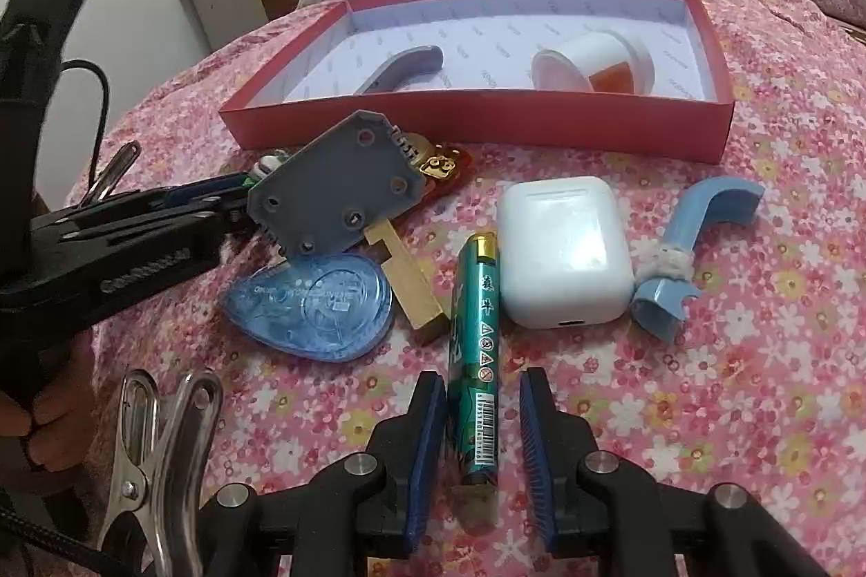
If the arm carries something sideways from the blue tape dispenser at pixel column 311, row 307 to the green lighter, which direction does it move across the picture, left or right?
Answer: right
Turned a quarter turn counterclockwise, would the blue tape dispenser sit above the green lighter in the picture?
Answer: no
